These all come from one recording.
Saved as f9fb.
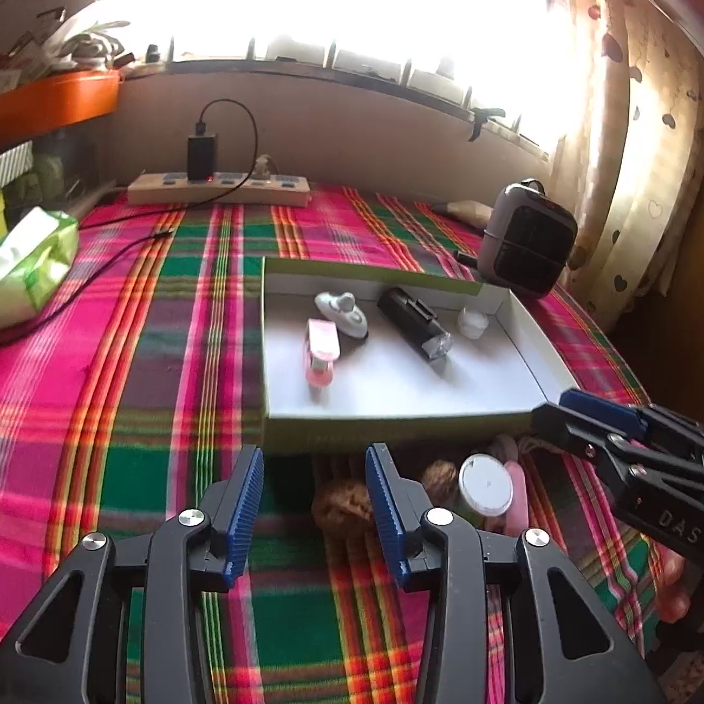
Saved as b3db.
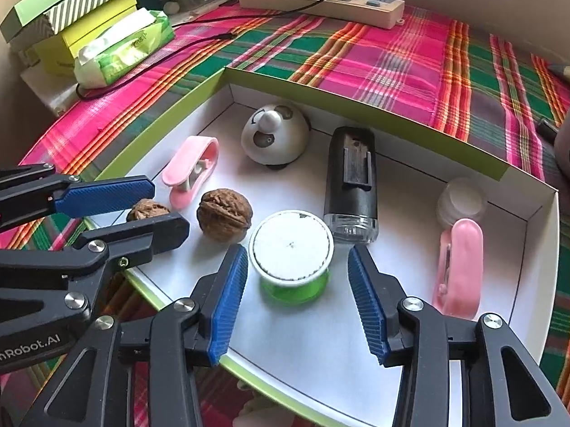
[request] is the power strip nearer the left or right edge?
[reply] right
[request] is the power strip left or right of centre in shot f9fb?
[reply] left
